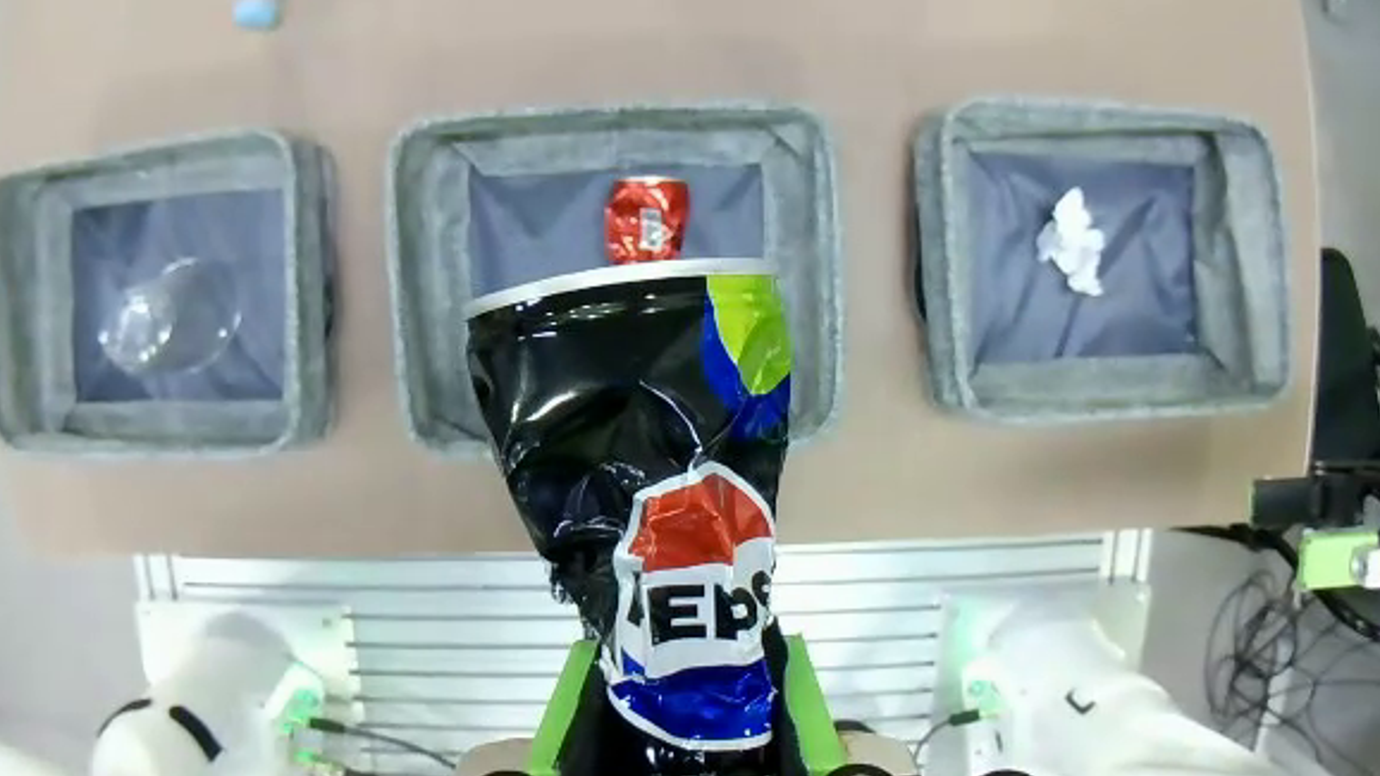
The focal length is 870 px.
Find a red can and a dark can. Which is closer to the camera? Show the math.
Red can: pixel (645, 206), depth ≈ 54.8 cm
Dark can: pixel (631, 385), depth ≈ 11.9 cm
Compare the depths: 11.9 < 54.8
Closer to the camera: dark can
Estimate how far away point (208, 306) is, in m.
0.600
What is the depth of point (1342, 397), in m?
1.141
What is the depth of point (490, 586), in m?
0.806
